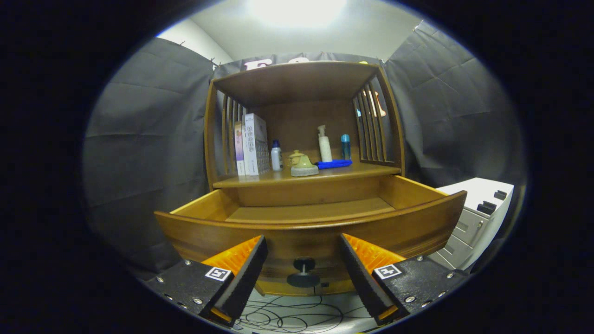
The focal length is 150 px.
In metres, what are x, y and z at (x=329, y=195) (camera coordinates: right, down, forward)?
(0.088, 0.079, 0.469)

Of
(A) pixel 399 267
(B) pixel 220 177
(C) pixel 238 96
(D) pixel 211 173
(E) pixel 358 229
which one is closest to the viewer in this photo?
(A) pixel 399 267

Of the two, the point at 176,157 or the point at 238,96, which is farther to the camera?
the point at 176,157

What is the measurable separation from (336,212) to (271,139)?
49.5 cm

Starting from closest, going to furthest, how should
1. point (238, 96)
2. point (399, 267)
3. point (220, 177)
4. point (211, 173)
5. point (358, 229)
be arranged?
point (399, 267) < point (358, 229) < point (211, 173) < point (220, 177) < point (238, 96)

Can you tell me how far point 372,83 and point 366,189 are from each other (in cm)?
44.0

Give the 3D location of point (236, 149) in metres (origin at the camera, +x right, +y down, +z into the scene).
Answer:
(-0.248, -0.106, 0.545)

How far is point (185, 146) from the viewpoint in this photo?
2.631 feet

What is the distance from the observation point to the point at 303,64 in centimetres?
33.5

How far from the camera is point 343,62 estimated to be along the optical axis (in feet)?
1.053

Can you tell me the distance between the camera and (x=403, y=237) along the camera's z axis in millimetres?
148

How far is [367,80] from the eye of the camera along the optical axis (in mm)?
423

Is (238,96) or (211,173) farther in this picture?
(238,96)

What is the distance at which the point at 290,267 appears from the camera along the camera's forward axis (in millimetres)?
159

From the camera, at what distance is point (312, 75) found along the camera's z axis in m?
0.409

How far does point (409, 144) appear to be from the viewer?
0.935m

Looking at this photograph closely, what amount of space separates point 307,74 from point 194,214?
556mm

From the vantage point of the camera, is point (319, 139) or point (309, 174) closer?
point (309, 174)

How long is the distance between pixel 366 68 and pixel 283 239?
54.9cm

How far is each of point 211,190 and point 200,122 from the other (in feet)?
3.030

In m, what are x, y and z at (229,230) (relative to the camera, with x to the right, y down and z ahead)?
(-0.086, 0.079, 0.156)

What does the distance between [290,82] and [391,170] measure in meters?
0.469

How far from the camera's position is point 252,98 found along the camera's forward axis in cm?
55.5
